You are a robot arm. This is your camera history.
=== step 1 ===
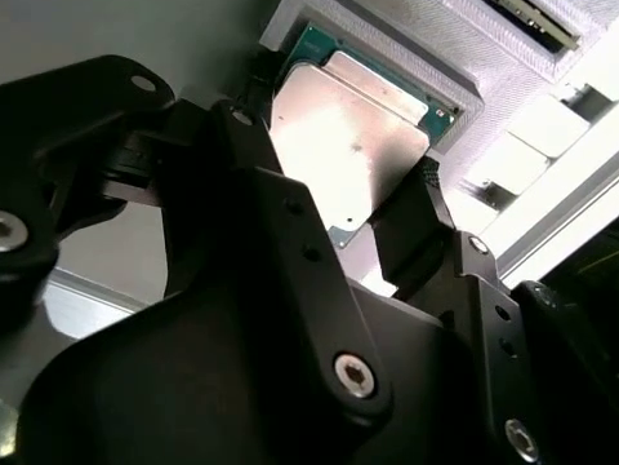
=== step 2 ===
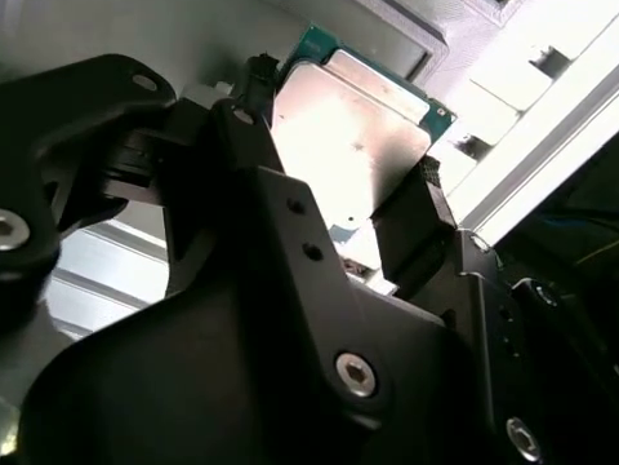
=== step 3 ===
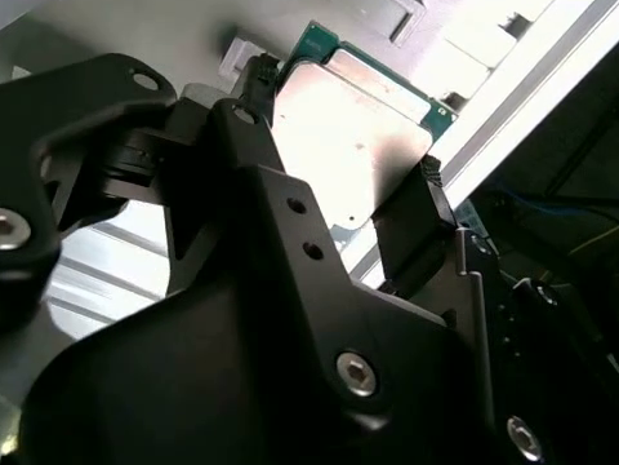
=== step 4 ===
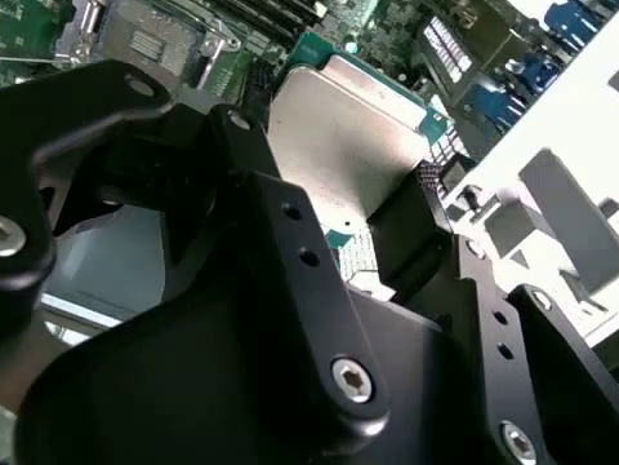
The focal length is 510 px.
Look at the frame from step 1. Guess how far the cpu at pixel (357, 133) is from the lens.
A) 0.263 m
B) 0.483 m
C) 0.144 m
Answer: C)
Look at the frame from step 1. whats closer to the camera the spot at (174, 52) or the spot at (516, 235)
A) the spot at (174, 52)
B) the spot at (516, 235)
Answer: A)
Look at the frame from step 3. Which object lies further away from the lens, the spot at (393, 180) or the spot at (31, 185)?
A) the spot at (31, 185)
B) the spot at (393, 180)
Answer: B)
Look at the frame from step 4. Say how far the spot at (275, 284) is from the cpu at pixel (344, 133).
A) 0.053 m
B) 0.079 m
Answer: B)
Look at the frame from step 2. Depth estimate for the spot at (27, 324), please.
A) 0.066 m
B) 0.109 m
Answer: A)
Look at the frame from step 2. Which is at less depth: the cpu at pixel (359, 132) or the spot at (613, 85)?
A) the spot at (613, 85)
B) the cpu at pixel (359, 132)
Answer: B)
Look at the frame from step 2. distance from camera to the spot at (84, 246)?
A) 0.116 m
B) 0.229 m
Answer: B)
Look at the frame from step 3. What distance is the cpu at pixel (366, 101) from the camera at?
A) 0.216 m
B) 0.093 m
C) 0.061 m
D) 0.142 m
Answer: D)
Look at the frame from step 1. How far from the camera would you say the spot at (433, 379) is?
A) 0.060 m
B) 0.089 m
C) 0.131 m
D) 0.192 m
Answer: B)
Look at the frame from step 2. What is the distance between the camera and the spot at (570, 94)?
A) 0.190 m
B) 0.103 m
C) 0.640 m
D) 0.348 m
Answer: A)
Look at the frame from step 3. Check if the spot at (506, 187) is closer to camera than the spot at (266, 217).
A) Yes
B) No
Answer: B)
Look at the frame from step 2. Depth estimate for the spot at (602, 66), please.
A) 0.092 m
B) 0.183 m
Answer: B)
